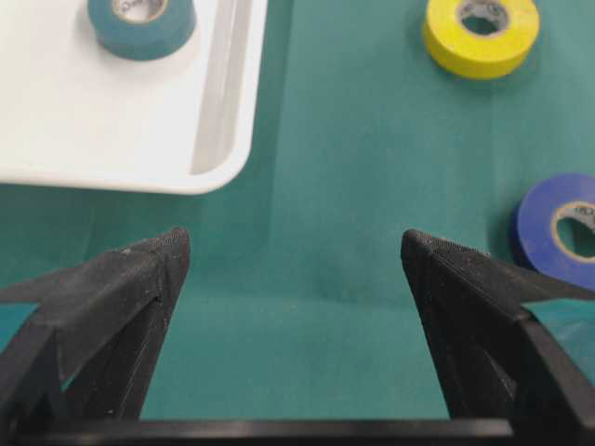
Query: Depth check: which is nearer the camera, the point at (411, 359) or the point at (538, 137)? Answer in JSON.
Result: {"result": "point at (411, 359)"}
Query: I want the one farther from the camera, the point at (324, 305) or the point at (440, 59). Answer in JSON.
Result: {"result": "point at (440, 59)"}
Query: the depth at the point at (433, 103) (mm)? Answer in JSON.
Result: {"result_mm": 389}
